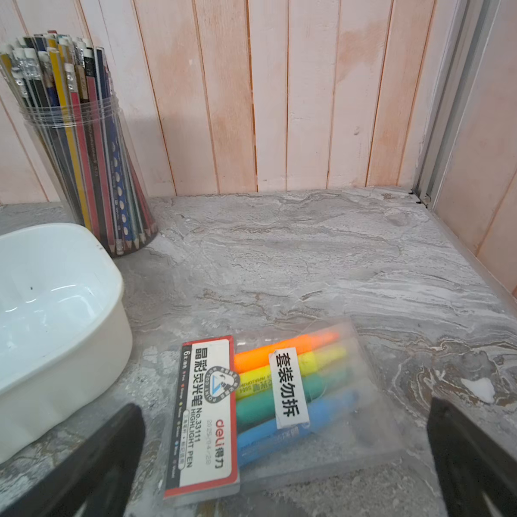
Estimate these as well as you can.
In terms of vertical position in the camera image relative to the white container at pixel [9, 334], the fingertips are further down.
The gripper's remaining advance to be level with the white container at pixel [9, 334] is 0.130 meters.
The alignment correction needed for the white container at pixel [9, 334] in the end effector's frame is 0.228 meters left and 0.081 meters down.
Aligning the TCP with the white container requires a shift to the left.
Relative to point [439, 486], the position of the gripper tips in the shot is higher.
